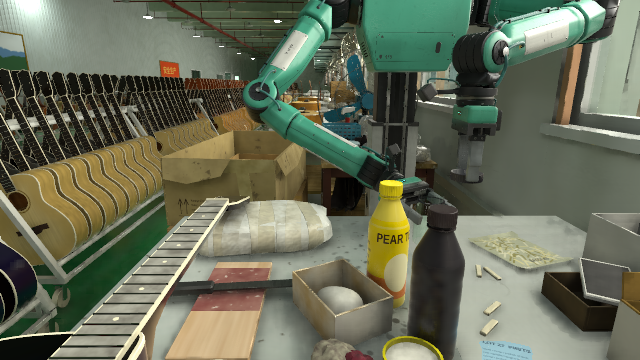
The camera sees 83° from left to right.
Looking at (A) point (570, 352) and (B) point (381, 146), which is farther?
(B) point (381, 146)

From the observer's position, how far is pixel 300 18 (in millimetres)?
1075

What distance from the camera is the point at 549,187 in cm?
112.3

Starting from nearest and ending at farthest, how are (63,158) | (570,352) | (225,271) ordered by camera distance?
(570,352) → (225,271) → (63,158)

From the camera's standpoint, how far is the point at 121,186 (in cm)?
238.8

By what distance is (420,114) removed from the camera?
251.2 cm

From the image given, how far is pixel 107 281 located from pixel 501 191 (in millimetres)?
2140

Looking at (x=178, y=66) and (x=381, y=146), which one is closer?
(x=381, y=146)

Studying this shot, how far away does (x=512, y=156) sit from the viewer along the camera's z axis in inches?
52.55

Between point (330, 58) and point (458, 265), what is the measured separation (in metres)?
15.891

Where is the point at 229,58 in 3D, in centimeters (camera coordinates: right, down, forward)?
(-710.2, -953.4, 2857.5)

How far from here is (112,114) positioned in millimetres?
2814

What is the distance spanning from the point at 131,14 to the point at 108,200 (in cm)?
1400.0

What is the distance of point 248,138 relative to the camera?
2073mm

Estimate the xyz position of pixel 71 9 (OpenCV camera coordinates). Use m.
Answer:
(-6.906, -4.739, 10.120)

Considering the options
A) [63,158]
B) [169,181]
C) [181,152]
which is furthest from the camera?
[63,158]

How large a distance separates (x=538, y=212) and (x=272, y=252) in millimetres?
914

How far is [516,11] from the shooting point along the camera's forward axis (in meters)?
0.963

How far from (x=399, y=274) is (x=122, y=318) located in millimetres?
368

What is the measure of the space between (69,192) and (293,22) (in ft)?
54.770

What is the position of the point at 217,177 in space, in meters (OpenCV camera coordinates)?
(-0.367, -0.009, 1.304)

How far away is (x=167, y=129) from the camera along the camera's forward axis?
352.6 centimetres

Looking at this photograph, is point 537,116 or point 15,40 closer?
point 537,116
